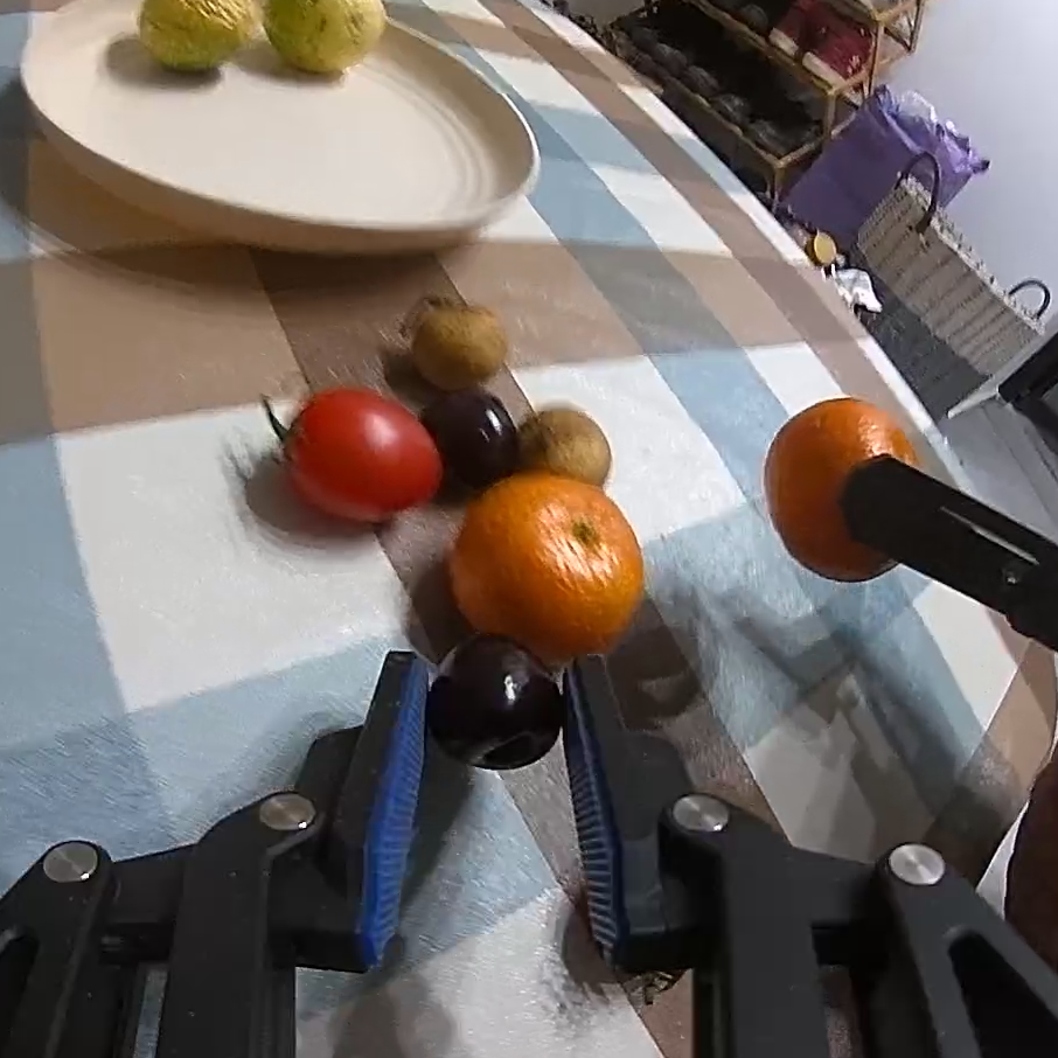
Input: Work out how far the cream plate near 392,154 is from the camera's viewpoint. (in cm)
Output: about 26 cm
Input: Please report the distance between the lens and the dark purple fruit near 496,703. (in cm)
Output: about 12 cm
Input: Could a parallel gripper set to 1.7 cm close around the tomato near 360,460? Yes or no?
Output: no
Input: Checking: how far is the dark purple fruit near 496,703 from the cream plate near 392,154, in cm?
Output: about 22 cm
